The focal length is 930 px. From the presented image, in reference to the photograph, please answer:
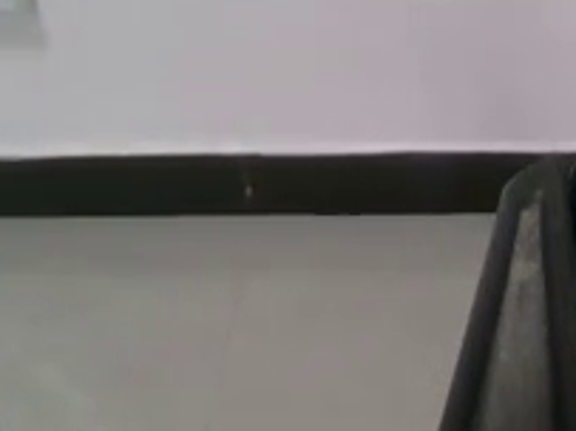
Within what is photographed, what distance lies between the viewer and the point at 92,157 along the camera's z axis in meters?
0.755

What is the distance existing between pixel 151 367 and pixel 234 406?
0.071 m

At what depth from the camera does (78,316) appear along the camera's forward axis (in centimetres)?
72.7

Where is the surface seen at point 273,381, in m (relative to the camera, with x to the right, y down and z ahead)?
(-0.008, 0.117, 0.661)

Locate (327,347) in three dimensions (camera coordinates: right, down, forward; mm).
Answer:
(30, 96, 675)

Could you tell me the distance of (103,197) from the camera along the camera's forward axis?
0.775m

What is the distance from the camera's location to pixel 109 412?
0.662 metres

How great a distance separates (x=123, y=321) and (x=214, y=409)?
110 millimetres

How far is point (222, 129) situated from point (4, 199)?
0.188 m

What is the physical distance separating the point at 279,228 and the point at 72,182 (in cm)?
16.1

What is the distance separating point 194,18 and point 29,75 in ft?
0.432

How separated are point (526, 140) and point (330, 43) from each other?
170 millimetres

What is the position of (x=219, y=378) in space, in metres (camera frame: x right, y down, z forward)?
(-0.045, 0.115, 0.668)

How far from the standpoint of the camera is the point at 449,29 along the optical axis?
2.151 feet

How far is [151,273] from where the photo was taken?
0.747 m

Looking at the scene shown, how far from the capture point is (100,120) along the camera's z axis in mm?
739

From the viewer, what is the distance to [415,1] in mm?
645

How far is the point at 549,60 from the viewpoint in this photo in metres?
0.660
